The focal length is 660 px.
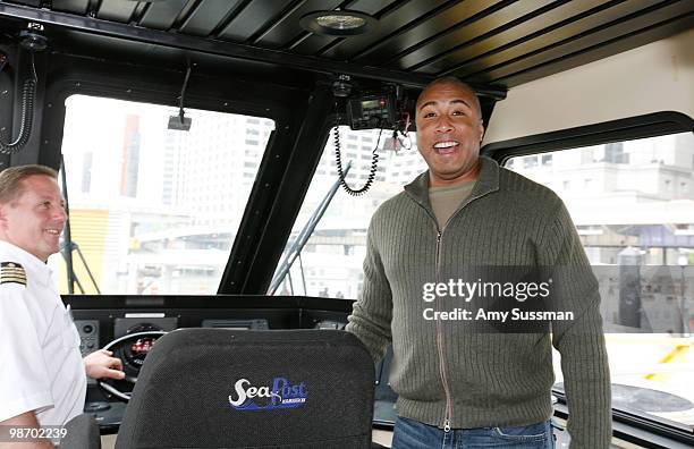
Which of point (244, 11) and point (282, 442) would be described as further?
point (244, 11)

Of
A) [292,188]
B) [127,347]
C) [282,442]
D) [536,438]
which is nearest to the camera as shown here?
[282,442]

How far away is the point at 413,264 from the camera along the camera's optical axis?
187 centimetres

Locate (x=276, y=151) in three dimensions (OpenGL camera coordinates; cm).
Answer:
(-39, 40, -361)

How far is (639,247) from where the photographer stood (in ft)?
9.54

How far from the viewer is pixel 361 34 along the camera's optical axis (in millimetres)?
2707

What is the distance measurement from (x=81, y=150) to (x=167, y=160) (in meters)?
0.44

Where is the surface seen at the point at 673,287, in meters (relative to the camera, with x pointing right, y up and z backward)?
(1.37, -0.26, -2.77)

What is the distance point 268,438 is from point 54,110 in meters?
2.31

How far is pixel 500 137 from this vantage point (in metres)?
3.65

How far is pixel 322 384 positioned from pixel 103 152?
2361mm

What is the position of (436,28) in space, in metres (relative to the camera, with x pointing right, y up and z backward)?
(0.36, 0.79, -2.66)

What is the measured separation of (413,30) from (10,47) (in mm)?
1705

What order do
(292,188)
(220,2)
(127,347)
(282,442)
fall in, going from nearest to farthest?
(282,442)
(220,2)
(127,347)
(292,188)

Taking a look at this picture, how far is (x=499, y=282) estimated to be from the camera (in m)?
1.82

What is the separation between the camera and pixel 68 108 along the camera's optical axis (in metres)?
3.12

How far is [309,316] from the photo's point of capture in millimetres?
3547

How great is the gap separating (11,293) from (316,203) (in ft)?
6.96

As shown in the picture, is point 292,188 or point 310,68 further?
point 292,188

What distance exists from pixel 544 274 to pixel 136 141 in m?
2.37

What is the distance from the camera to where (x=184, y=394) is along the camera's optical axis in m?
1.28

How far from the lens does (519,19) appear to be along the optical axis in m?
2.55
